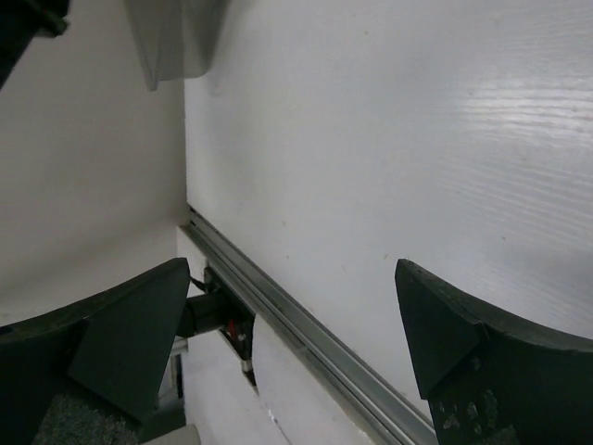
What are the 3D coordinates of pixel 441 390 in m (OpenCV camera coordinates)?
(0.037, 0.047, 0.099)

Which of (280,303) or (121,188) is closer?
(280,303)

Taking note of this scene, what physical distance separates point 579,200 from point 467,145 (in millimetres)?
70

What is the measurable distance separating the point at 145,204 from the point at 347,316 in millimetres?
588

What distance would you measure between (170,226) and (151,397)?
752 millimetres

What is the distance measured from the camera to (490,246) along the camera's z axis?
0.724 ft

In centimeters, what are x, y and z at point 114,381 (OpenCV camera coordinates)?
(-4.9, 4.1, 9.2)

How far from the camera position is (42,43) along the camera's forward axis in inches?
24.00

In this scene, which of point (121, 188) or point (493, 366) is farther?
point (121, 188)

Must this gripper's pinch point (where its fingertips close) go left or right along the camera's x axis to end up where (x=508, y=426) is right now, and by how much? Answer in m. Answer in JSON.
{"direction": "right", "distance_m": 0.045}

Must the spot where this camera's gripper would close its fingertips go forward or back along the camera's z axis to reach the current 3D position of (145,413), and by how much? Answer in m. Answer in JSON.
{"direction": "back", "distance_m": 0.039}

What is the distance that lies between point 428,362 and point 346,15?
0.289 meters

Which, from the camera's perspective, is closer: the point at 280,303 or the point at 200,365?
the point at 280,303

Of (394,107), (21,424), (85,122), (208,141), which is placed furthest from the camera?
(85,122)

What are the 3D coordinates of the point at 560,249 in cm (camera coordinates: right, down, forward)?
(13.4, 1.6, 18.9)

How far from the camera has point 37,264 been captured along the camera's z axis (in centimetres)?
70.2

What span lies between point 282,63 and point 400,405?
1.168ft

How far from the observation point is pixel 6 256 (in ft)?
2.201

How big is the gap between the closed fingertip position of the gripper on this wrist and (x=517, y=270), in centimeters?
14.2

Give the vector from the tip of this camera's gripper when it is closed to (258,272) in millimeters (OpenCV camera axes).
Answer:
(-61, 55, 371)

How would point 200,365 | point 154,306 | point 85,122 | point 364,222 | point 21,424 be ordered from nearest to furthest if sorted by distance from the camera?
point 21,424 < point 154,306 < point 364,222 < point 85,122 < point 200,365

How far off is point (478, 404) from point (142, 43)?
0.659 metres

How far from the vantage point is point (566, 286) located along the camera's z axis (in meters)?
0.189

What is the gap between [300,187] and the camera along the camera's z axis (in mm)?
392

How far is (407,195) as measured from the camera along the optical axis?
271mm

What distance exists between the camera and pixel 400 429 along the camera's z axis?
1.027ft

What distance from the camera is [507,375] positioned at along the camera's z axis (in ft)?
0.218
